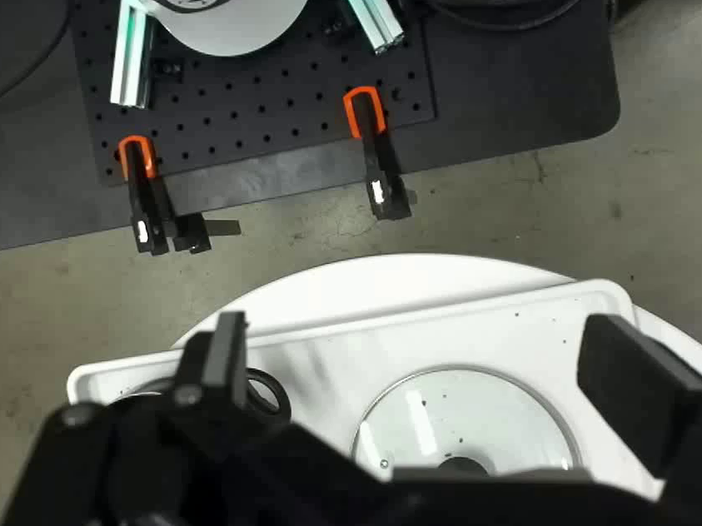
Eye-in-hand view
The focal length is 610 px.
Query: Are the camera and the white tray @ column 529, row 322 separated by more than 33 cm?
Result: Yes
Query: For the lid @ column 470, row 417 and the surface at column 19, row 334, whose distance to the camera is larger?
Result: surface at column 19, row 334
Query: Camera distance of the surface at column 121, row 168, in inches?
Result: 22.5
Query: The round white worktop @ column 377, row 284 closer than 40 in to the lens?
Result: Yes
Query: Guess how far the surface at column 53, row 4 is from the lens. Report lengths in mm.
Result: 569
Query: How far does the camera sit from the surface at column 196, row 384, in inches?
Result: 4.6
